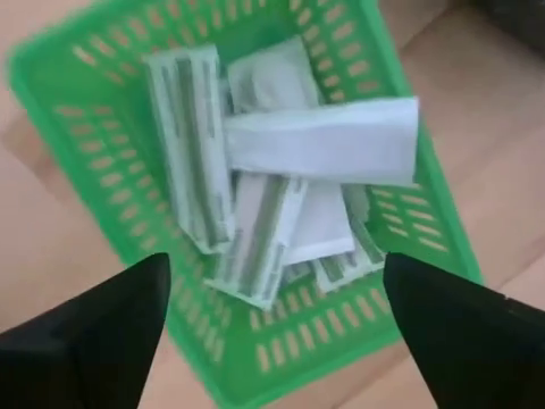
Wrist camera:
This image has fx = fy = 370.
What distance is point 271,268 from the camera at (centimeters)? No need to be exact. Number only. -> 16
Give me the range from the camera to point 203,233. Answer in centimeters. No need to be exact. Number only. -> 16
Give me the depth of point 329,368. Answer in centimeters. No need to be exact. Number only. -> 15
From where this photo was taken, how far away is point 348,275 (centimeters)? No need to be exact. Number only. -> 16
I need to know: is point 160,299 nearer the camera than point 484,307 is? Write 1 for yes and 0 for no. -> 0
Camera distance of point 457,368 (centimeters)? No need to be exact. Number only. -> 8
